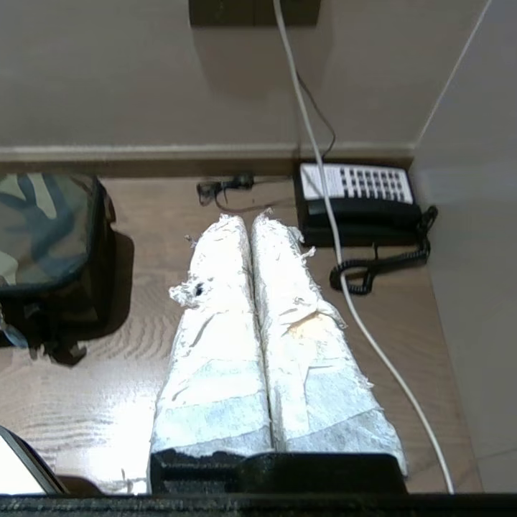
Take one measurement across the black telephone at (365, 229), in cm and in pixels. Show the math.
True size ≈ 21.9 cm
Edges: (300, 228), (428, 231)
Size in pixels = sqrt((428 - 300)^2 + (231 - 228)^2) = 128 px
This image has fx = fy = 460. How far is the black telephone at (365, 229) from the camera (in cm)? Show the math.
Distance from the camera = focal length * true size / size in pixels = 460 * 21.9 / 128 = 78.7 cm
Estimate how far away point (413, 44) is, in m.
0.670
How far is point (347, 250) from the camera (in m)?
0.820
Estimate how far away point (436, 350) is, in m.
0.733
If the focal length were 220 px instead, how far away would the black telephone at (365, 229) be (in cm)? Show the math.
Distance from the camera = focal length * true size / size in pixels = 220 * 21.9 / 128 = 37.6 cm
